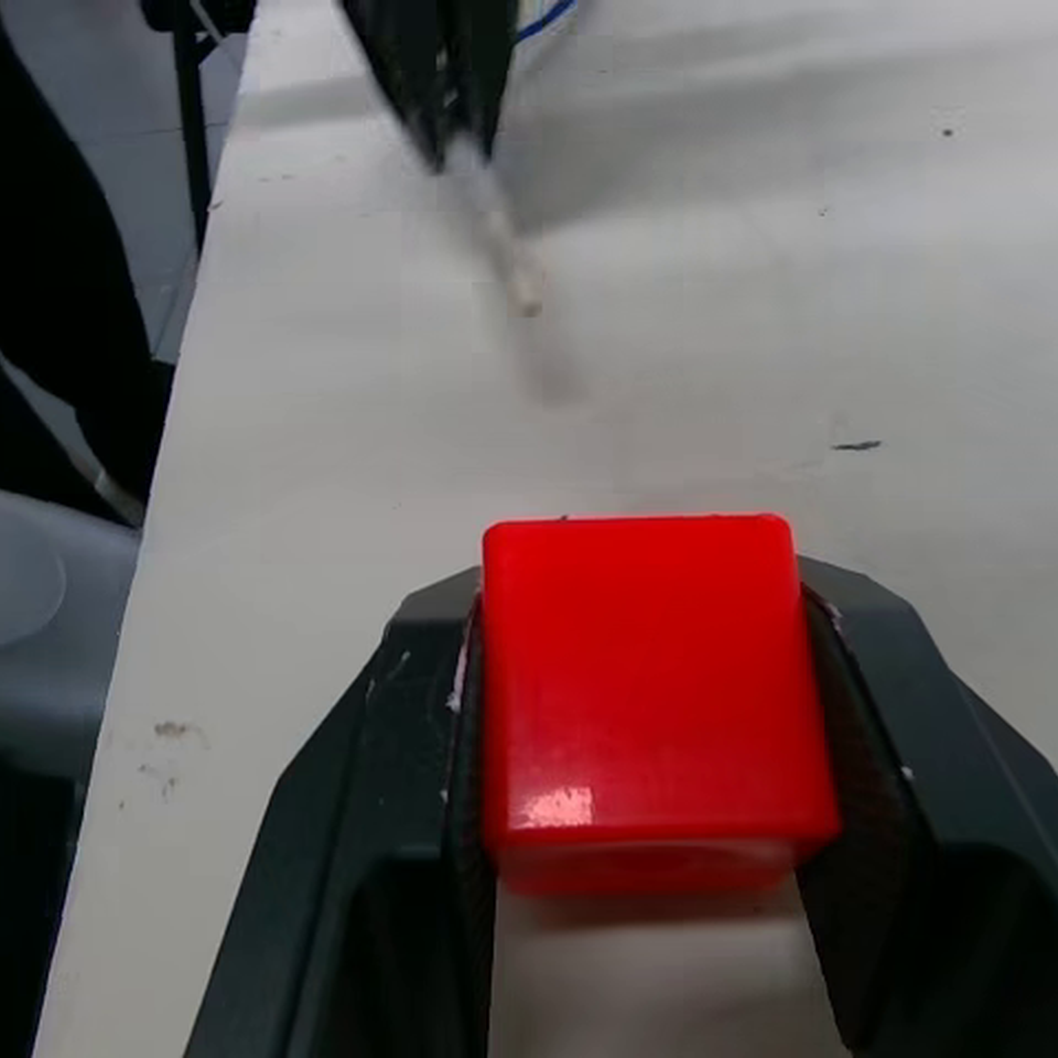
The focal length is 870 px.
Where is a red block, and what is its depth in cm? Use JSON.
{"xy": [657, 743], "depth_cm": 7.2}
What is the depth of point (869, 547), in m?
0.108
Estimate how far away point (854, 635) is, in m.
0.073
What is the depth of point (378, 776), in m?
0.063
